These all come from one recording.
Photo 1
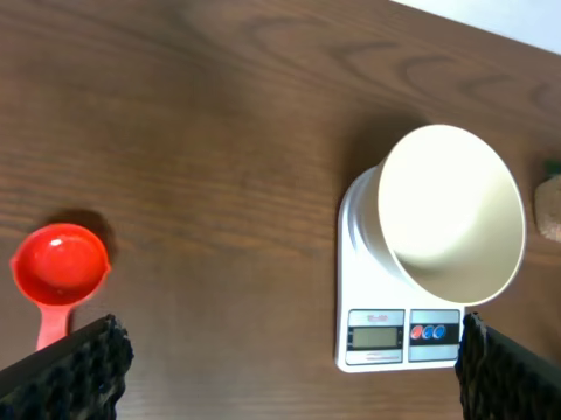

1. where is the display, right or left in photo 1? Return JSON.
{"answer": "right"}
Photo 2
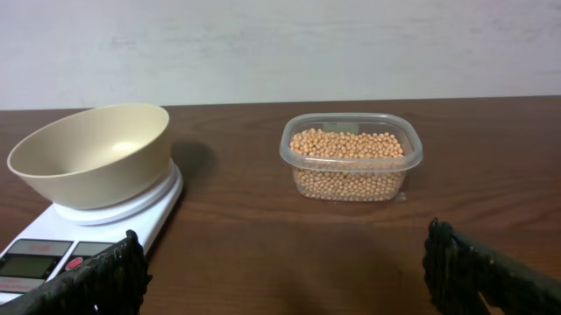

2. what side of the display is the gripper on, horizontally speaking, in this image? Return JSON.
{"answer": "right"}
